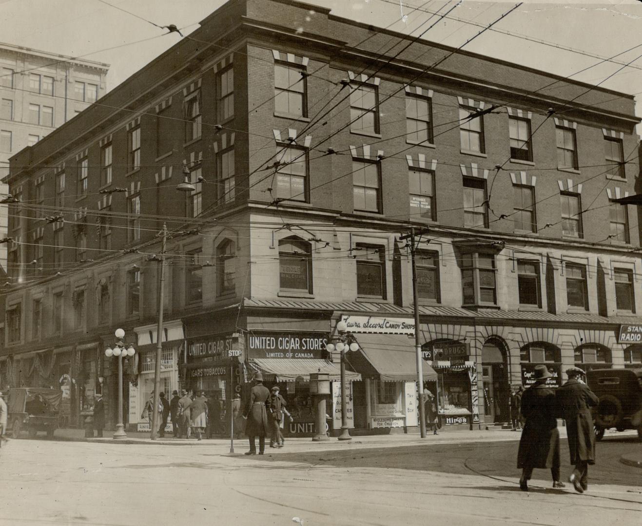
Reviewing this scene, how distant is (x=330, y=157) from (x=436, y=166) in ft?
18.6

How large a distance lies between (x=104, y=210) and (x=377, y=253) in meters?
16.2

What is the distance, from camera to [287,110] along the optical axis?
2970 centimetres

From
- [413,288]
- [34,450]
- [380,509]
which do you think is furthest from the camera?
[413,288]

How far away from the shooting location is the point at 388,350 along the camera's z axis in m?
30.8

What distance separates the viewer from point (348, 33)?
31219mm

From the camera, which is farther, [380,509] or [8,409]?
[8,409]

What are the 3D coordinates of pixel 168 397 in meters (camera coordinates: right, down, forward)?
(-6.67, 5.89, 32.84)

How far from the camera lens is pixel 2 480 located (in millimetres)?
13789

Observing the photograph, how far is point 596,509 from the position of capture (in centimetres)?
989

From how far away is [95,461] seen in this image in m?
18.2

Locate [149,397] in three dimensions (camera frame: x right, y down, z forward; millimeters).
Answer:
(-7877, 6165, 34375)

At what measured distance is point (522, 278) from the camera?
35.4 metres

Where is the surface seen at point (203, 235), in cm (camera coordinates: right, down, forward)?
(-486, -112, 3100)

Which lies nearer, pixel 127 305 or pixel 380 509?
pixel 380 509

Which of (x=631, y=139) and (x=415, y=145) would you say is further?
(x=631, y=139)

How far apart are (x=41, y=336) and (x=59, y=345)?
3.40 meters

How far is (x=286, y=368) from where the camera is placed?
91.9 feet

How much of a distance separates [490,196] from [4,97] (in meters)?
42.0

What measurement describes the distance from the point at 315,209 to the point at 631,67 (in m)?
13.2

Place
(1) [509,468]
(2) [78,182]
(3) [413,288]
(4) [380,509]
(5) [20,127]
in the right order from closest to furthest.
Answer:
(4) [380,509] < (1) [509,468] < (3) [413,288] < (2) [78,182] < (5) [20,127]

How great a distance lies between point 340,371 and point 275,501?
17552 millimetres

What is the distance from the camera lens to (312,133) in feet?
98.0
